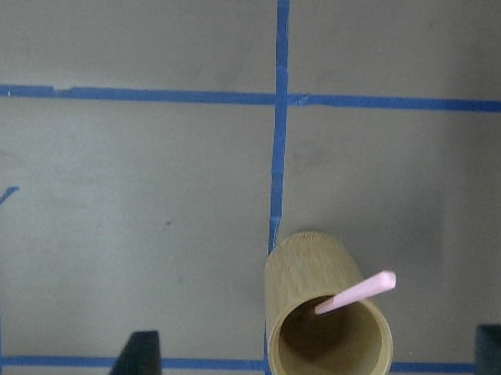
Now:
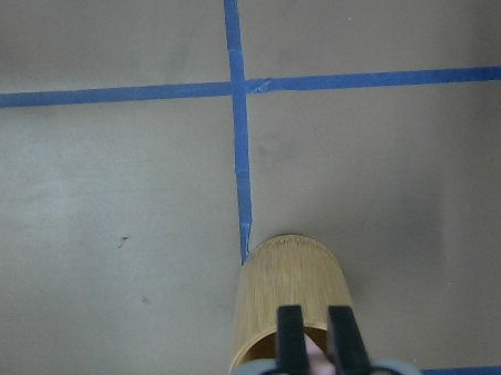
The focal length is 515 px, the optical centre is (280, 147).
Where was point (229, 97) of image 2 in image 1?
[273, 107]
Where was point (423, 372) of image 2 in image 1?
[417, 365]
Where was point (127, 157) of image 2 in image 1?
[179, 151]
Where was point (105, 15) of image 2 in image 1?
[175, 28]
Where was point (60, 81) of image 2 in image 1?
[130, 81]
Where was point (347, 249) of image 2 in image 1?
[361, 248]
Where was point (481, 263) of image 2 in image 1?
[474, 268]
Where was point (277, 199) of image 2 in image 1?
[305, 199]
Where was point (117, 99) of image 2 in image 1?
[177, 100]
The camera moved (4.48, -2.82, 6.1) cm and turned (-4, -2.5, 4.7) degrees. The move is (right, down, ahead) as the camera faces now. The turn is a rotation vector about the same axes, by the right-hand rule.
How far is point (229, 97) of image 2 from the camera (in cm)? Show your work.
In image 1: (273, 107)
Lens distortion: small
With the camera's turn undone = (273, 107) rotated by (4, 2.5, -4.7) degrees = (291, 70)
Shift in x = 291 - 229 = 62 px
Pixels from centre = 291 - 280 = 11 px
Depth = (focal length * move right - pixels from centre * move ahead) / shift = (515 * 4.48 - 11 * 6.1) / 62 = (2307.2 - 67.1) / 62 = 2240.1 / 62 = 36.1 cm
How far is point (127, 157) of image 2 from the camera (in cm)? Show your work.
In image 1: (179, 151)
Lens distortion: small
With the camera's turn undone = (179, 151) rotated by (4, 2.5, -4.7) degrees = (201, 122)
Shift in x = 201 - 127 = 74 px
Pixels from centre = 201 - 280 = -79 px
Depth = (focal length * move right - pixels from centre * move ahead) / shift = (515 * 4.48 - (-79) * 6.1) / 74 = (2307.2 - (-481.9)) / 74 = 2789.1 / 74 = 37.7 cm
